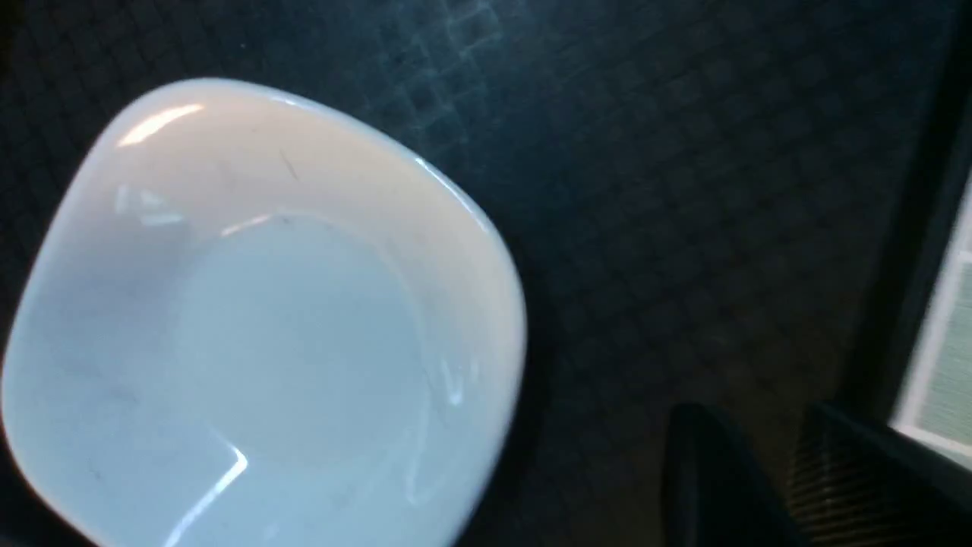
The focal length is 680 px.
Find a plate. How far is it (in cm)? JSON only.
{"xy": [264, 358], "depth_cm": 18.5}
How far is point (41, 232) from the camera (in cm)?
20.2
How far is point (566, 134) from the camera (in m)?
0.18
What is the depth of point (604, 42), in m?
0.18
